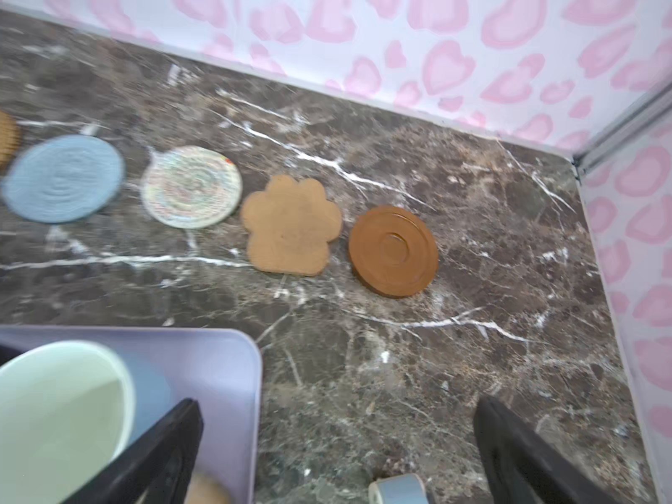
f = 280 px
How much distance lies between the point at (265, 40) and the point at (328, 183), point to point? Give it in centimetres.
23.5
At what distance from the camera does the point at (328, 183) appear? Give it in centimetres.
36.7
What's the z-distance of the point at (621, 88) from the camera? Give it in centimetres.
40.3
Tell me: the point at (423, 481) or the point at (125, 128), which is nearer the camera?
point at (423, 481)
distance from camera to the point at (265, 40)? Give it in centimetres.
41.7
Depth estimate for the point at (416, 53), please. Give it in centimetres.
40.5
